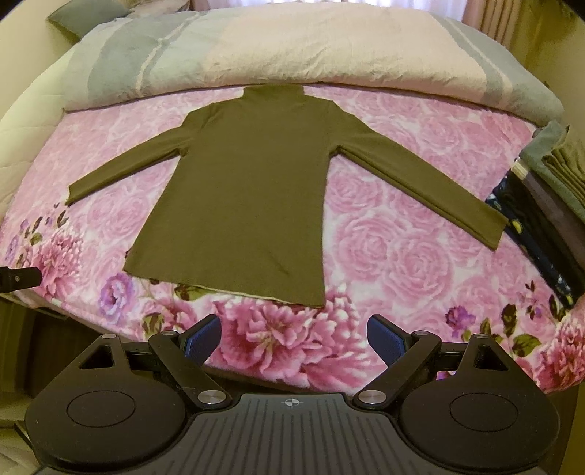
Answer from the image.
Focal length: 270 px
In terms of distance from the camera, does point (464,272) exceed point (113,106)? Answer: No.
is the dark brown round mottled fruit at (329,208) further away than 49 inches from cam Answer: I can't find the dark brown round mottled fruit in this picture.
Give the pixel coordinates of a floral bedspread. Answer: (395,249)
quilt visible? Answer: Yes.
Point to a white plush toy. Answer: I can't answer that: there isn't a white plush toy in the photo.
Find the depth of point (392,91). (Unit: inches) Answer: I'd estimate 25.8 inches.
